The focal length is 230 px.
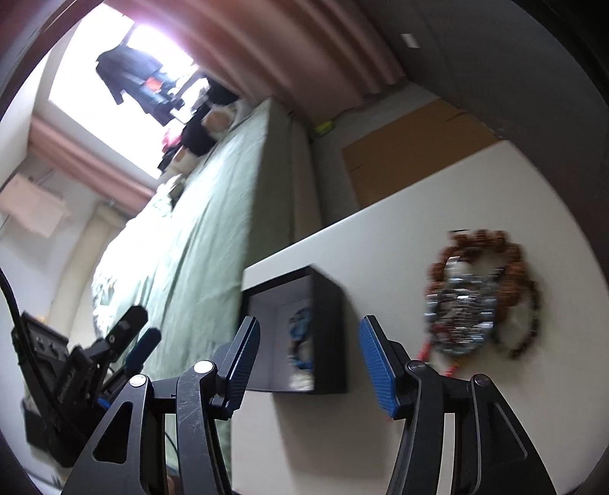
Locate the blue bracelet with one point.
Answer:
[301,339]

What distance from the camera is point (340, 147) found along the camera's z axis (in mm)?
1210

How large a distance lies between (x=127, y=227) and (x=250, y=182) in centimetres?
118.8

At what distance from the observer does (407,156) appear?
86.1cm

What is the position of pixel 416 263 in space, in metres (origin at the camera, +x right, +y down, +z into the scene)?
(0.102, 0.001, 0.206)

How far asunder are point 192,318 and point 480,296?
0.494 meters

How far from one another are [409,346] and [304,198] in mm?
709

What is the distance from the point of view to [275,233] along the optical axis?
22.29 inches

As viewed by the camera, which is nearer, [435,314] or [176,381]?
[176,381]

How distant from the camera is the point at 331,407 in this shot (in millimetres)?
192

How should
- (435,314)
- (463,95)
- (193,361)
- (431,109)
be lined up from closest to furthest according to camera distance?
(435,314) → (193,361) → (463,95) → (431,109)

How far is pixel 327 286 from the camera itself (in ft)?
0.727

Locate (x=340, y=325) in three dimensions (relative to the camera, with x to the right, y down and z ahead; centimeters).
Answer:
(3.1, 6.1, 21.9)

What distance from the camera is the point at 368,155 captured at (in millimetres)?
1024

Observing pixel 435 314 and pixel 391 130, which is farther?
pixel 391 130

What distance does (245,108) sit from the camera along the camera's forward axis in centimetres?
121.3

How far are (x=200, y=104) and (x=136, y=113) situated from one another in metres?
0.743

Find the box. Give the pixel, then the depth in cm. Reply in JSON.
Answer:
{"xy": [328, 334], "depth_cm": 19.6}

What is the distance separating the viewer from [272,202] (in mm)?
619
